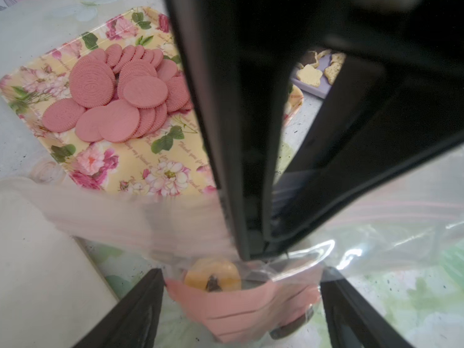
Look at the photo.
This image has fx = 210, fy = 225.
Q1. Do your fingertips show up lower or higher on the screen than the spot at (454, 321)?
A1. higher

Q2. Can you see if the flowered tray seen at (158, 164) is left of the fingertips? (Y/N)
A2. Y

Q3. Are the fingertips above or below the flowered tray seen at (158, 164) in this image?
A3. below

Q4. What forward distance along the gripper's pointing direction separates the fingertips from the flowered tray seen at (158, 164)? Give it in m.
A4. 0.12

